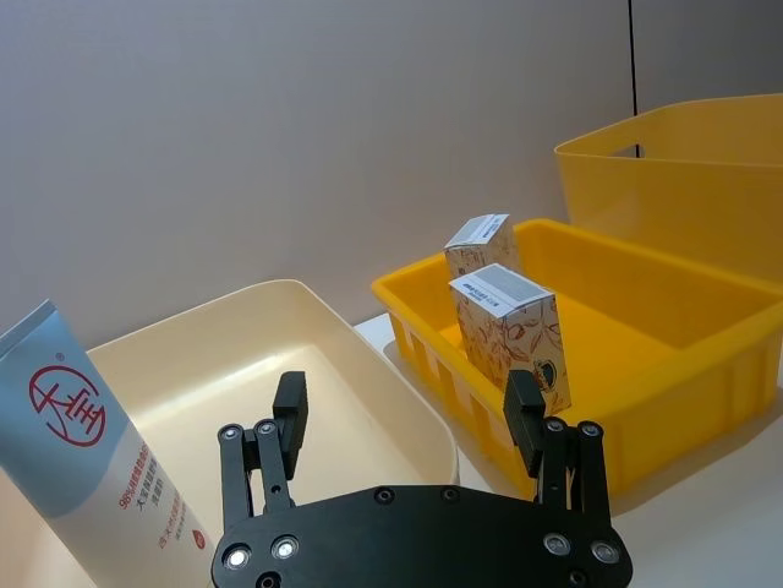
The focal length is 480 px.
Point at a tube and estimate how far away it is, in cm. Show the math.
Position in the image: (75, 453)
Edge pixels: (34, 506), (139, 436)
Span in pixels = √((139 − 34)² + (506 − 436)²) = 126 px
True span ≈ 5.2 cm
Distance = focal length × true span ÷ span in pixels = 480 × 5.2 ÷ 126 = 19.8 cm
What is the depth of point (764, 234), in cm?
33.4
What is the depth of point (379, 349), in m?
0.46
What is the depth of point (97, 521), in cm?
19.2
